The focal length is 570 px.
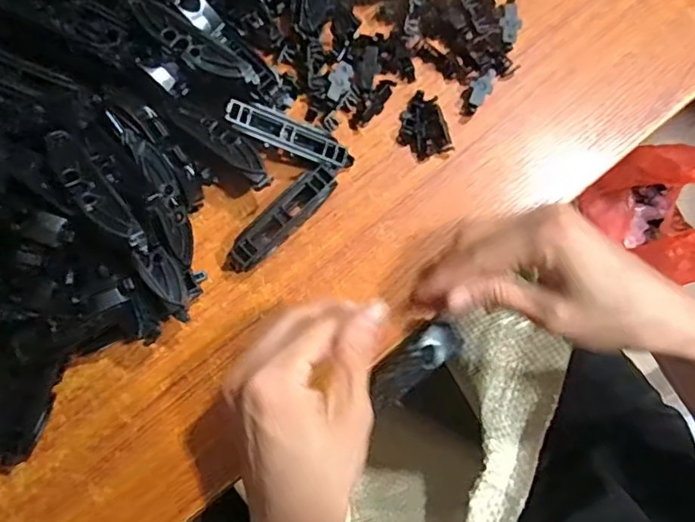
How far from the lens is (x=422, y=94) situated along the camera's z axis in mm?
353

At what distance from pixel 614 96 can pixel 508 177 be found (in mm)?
87

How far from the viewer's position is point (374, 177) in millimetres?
351

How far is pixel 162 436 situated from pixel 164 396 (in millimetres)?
21

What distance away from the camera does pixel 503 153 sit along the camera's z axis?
1.158 feet

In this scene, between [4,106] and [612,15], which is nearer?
[4,106]

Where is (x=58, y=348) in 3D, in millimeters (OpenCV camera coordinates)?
(-151, 46, 299)

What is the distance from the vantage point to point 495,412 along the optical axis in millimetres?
395

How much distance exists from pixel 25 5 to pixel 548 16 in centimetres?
30.8

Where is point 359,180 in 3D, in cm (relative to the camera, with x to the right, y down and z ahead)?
(0.7, -4.9, 35.0)

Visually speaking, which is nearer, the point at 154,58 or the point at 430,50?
the point at 154,58

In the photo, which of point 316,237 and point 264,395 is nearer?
point 264,395

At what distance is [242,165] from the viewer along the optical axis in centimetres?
31.8

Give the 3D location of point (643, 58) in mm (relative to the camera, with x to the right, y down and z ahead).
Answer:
(188, -128, 364)

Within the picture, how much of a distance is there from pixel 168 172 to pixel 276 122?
0.07 m

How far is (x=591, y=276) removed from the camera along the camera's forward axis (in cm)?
26.2

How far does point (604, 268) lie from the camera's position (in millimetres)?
263

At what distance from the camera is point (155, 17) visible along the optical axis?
0.31 meters

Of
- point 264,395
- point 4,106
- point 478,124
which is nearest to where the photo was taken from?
point 264,395

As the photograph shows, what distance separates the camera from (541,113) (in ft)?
1.18

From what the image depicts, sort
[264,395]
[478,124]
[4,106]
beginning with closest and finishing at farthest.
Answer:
[264,395], [4,106], [478,124]

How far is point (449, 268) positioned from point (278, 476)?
131mm

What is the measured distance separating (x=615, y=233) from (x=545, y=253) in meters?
0.67
